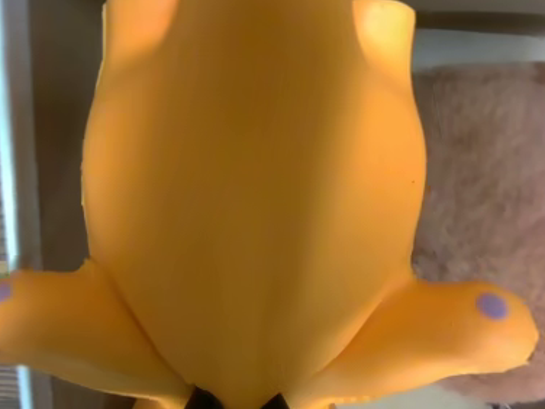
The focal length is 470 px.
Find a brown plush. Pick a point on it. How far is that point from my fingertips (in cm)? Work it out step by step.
Where the fingertips would meet: pixel (239, 406), depth ≈ 9.5 cm
Brown plush: pixel (532, 225), depth ≈ 11.3 cm
Forward = object depth - fingertip depth = 11.3 - 9.5 = 1.8 cm
Right of the fingertips ≈ 7.1 cm
Down from the fingertips ≈ -3.7 cm
Total distance = sqrt(forward^2 + right^2 + down^2) = sqrt(1.8^2 + 7.1^2 + (-3.7)^2) = 8.2 cm
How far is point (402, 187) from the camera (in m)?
0.083
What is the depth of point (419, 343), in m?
0.083
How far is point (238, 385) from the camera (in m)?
0.079
